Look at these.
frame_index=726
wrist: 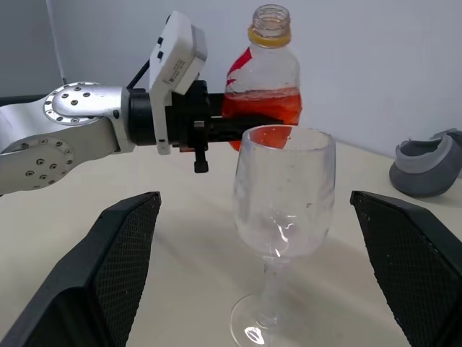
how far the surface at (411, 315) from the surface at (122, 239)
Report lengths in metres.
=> 0.074 m.
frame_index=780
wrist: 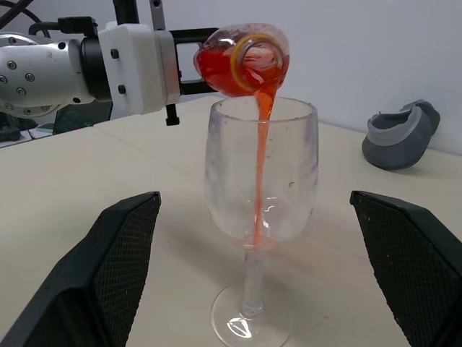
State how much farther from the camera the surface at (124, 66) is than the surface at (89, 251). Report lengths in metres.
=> 0.104 m.
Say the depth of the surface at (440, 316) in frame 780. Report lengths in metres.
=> 0.061 m.
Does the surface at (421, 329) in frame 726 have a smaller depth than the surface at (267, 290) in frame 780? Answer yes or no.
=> Yes.
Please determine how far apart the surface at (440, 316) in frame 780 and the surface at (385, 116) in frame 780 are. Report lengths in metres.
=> 0.451 m.
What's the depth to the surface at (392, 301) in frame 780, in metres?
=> 0.081 m.
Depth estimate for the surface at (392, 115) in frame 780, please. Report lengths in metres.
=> 0.437 m.
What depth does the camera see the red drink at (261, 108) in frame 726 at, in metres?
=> 0.229 m.
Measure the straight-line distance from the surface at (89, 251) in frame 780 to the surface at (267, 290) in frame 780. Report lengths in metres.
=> 0.211 m.
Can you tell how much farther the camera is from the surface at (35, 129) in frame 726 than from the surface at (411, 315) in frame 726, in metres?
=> 0.139 m.
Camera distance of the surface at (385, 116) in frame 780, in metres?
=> 0.445 m.
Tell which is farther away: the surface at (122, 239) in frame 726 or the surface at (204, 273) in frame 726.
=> The surface at (204, 273) in frame 726.
